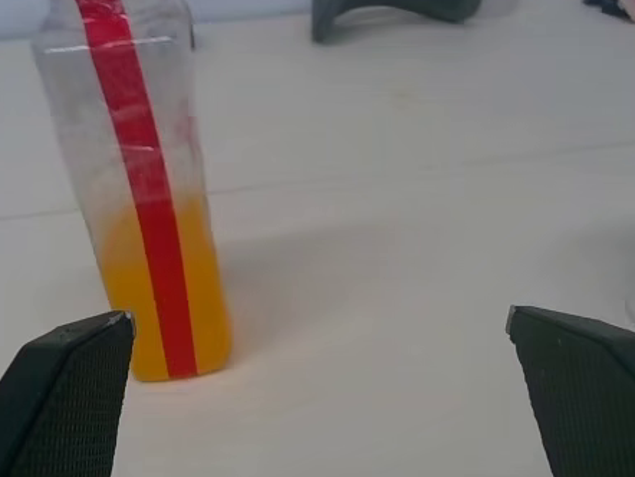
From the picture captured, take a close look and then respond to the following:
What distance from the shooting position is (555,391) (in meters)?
0.089

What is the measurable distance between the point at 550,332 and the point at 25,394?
7.6 cm

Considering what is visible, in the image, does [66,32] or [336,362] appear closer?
[66,32]

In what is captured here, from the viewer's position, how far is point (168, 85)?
0.492 ft

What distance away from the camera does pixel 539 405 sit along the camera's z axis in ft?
0.307

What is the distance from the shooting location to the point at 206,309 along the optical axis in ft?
0.635

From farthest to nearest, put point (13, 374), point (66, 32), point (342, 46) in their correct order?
point (342, 46)
point (66, 32)
point (13, 374)

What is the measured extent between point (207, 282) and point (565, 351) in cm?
12.5

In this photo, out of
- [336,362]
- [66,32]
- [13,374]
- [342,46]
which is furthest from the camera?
[342,46]

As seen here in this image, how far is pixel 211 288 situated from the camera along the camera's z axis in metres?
0.191

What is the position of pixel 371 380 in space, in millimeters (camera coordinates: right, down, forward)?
(20, 53, 210)

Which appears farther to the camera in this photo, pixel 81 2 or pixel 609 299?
pixel 609 299

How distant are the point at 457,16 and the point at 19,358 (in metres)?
0.614

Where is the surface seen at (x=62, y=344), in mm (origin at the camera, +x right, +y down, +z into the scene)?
(-35, 14, 74)

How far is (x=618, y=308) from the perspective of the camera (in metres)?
0.241

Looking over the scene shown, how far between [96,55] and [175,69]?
0.020 meters

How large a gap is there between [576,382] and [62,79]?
134 mm

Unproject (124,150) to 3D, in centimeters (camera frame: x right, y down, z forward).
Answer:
(-5.3, -2.4, 15.5)

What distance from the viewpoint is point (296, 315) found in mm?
240

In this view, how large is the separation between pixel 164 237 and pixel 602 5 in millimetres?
643

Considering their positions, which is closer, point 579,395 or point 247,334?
point 579,395

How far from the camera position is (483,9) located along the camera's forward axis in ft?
2.052

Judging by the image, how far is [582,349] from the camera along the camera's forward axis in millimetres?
82
